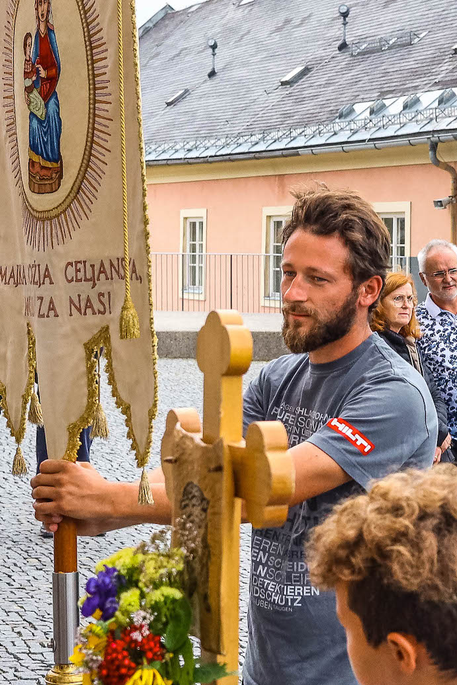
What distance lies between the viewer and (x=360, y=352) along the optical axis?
2.40 metres

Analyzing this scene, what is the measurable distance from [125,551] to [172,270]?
84.9 ft

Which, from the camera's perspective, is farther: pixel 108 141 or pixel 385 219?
pixel 385 219

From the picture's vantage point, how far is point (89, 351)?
8.91 feet

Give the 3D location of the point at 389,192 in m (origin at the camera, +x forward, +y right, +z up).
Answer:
(23.00, 3.06, 2.85)

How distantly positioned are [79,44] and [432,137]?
1925cm

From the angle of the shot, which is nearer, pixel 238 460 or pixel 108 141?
pixel 238 460

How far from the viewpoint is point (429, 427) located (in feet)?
7.82

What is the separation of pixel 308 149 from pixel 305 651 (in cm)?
2238

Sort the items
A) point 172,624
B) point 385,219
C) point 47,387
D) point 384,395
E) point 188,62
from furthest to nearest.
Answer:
point 188,62 → point 385,219 → point 47,387 → point 384,395 → point 172,624

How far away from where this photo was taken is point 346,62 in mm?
26681

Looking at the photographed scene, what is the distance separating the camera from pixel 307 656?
2.32m

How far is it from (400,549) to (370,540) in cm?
4

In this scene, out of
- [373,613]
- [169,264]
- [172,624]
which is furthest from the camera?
[169,264]

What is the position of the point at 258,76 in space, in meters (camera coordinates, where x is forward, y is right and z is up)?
(29.47, 0.74, 6.55)

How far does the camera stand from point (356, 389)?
2330mm

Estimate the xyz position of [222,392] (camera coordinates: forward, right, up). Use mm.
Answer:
(1934, -10, -80)

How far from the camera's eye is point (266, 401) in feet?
8.60

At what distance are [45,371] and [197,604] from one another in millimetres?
1065

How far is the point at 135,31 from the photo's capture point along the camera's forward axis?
2.43m

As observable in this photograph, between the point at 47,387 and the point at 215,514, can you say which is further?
the point at 47,387

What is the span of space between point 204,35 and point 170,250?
8290mm

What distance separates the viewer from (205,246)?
28253 mm
